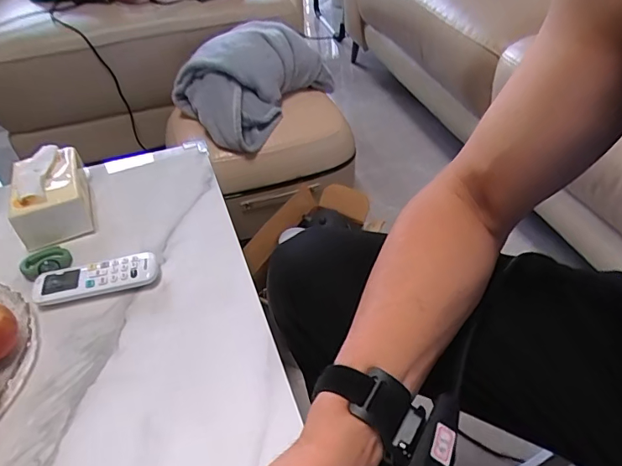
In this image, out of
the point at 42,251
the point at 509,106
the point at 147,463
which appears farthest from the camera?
the point at 42,251

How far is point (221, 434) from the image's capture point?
44.5cm

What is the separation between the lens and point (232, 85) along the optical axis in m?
0.966

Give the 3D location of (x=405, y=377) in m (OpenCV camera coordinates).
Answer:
(0.065, 0.100, 0.326)

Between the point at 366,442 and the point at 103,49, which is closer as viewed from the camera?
the point at 366,442

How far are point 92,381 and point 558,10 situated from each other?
51.4 cm

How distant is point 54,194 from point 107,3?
2.085 feet

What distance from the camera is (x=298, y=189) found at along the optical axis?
3.411ft

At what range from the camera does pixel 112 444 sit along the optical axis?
0.433 meters

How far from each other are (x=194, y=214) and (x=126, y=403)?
0.272 m

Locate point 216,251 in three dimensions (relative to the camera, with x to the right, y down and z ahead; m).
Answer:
(-0.122, 0.023, 0.612)

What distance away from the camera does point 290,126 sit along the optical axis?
106.3 cm

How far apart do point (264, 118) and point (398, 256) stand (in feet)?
2.298

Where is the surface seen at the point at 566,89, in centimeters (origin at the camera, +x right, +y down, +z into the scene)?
(16.2, -9.2, 29.9)

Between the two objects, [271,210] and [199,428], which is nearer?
[199,428]

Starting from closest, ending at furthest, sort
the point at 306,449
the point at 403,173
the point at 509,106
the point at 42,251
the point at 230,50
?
the point at 306,449 < the point at 509,106 < the point at 42,251 < the point at 230,50 < the point at 403,173

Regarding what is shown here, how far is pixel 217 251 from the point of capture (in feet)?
2.006

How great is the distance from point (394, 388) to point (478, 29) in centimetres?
105.5

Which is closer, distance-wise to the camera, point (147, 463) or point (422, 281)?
point (422, 281)

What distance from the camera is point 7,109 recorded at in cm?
111.7

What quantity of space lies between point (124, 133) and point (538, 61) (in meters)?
1.124

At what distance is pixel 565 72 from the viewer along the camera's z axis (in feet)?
0.968

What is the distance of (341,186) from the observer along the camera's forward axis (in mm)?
1026
